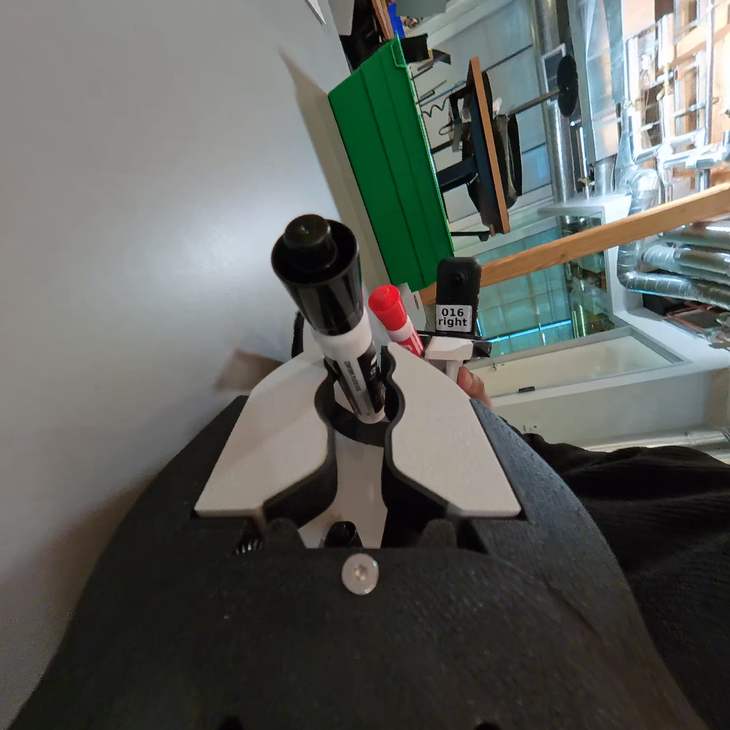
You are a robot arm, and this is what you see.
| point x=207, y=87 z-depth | 7 inches |
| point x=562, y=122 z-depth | 170 inches |
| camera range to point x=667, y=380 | 101 inches |
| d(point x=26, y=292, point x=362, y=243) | 14 inches |
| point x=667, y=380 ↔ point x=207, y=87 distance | 140 inches |
